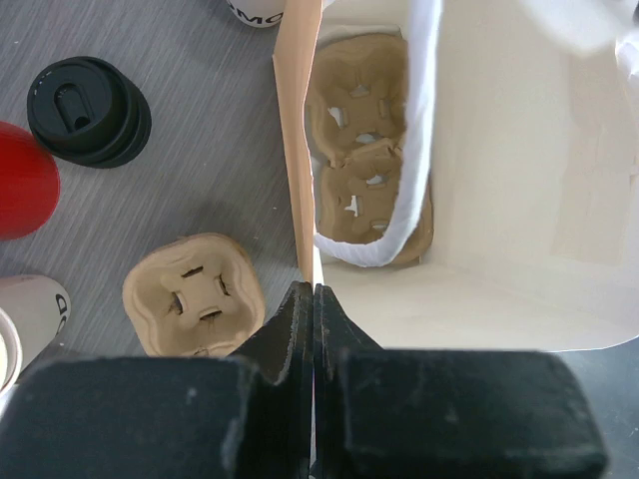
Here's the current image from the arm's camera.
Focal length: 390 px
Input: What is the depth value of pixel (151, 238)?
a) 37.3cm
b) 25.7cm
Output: a)
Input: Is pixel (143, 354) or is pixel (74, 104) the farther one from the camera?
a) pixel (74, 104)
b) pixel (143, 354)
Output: b)
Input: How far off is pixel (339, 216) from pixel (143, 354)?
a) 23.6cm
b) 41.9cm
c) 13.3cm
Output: a)
